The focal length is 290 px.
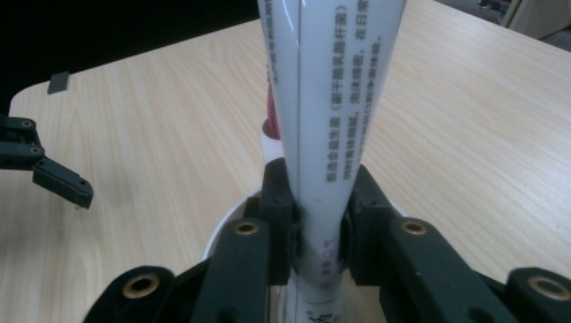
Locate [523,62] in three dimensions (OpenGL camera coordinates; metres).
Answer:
(0.270, 0.113, -0.328)

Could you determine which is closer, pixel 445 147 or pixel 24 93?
pixel 445 147

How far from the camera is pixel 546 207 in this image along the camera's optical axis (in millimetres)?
209

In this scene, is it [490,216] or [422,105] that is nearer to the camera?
[490,216]

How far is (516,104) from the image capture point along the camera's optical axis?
0.283 metres

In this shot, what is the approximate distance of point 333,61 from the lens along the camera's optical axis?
0.061 metres

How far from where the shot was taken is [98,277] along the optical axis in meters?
0.198

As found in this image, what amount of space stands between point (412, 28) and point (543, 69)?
0.154 metres

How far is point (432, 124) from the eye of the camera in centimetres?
27.2

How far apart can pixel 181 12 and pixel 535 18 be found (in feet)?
5.695

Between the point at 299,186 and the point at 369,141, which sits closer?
the point at 299,186

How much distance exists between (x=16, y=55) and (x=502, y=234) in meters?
0.631

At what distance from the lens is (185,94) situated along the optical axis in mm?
327

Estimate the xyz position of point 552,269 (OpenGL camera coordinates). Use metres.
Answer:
(0.168, -0.067, -0.182)

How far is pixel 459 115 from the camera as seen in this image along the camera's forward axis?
0.911 ft

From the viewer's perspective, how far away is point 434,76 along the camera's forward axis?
321mm

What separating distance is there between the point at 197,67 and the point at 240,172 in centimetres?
18.5
